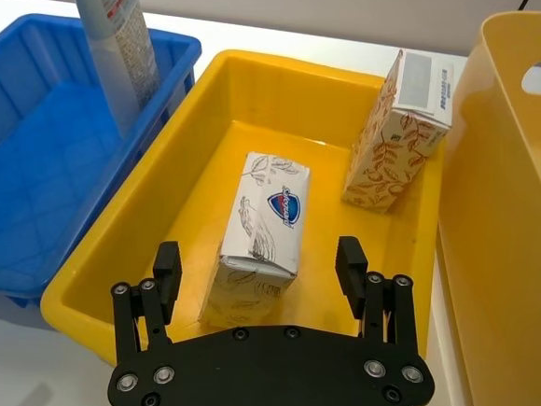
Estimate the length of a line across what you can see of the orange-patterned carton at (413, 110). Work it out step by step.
Real size ≈ 11.0 cm
Edges: (369, 209), (439, 54)
Apparent size = √((439 - 369)² + (209 - 54)²) = 170 px
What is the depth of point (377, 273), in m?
0.159
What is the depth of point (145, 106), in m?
0.245
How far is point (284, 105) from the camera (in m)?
0.296
